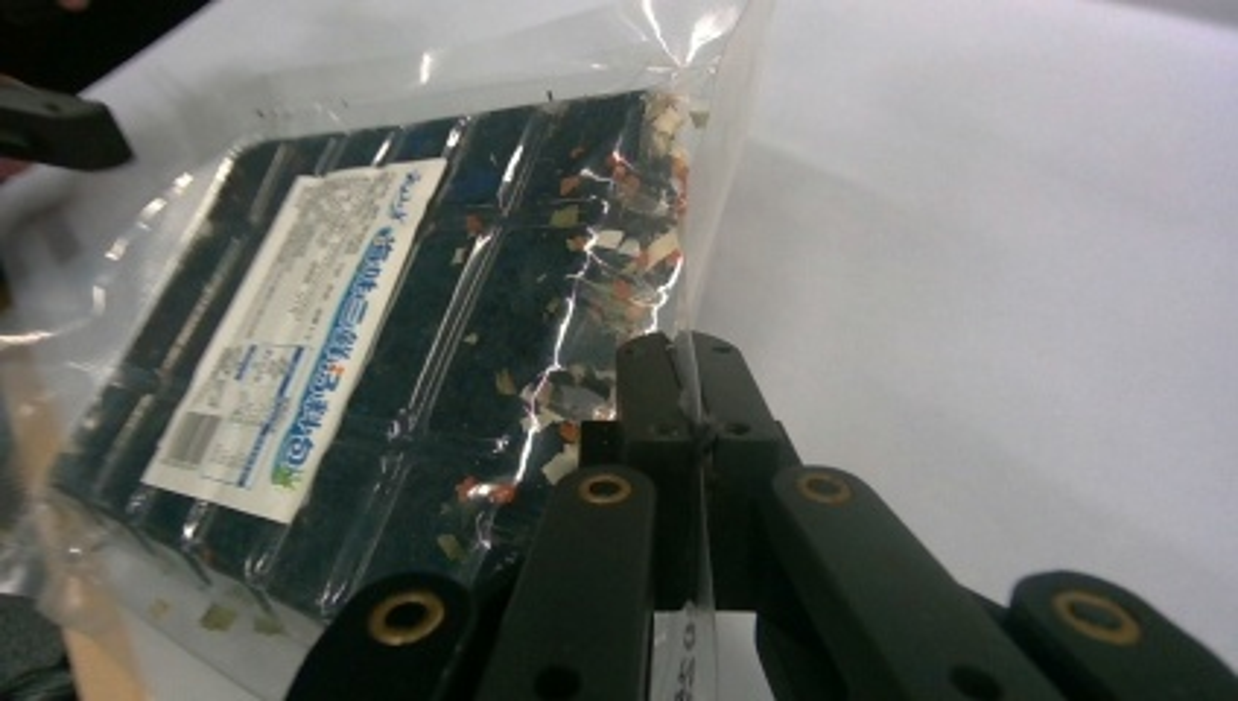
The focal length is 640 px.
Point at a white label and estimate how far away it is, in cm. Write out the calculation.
Pixel: (261, 413)
Edges: (217, 500), (375, 171)
Span in the image = sqrt((375 - 217)**2 + (500 - 171)**2) = 365 px
Physical span ~ 10.5 cm
Distance from the camera = focal length * physical span / span in the image = 640 * 10.5 / 365 = 18.4 cm
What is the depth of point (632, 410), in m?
0.09
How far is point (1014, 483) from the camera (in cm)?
12.4
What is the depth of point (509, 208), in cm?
16.9
